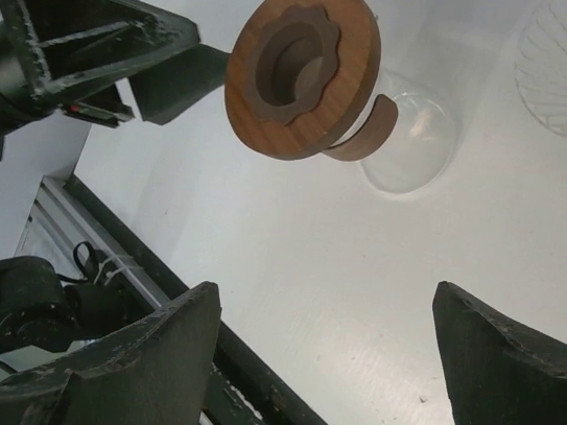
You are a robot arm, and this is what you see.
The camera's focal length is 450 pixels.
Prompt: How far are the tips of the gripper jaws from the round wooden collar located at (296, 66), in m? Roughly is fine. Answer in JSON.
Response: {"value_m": 0.16}

